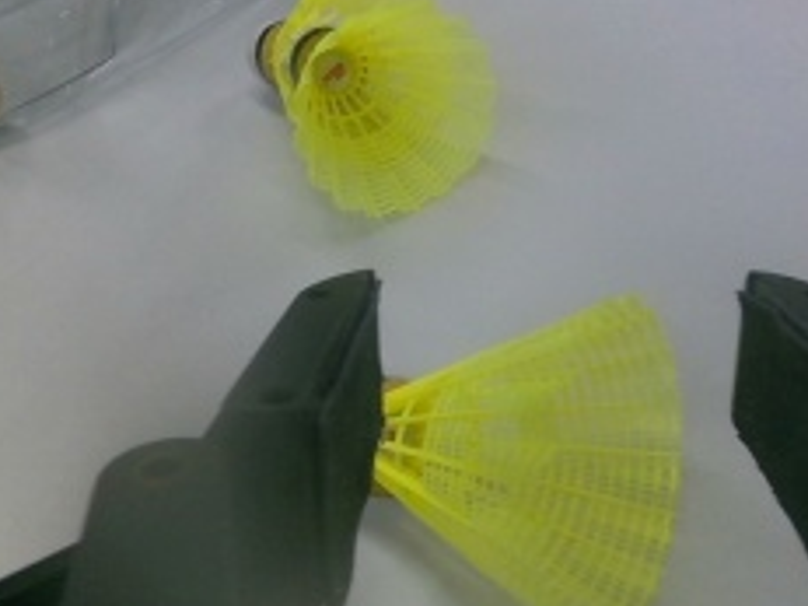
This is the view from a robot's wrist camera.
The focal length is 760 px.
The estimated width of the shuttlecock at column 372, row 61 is 7.7 centimetres.
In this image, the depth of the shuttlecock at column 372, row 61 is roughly 26.3 centimetres.
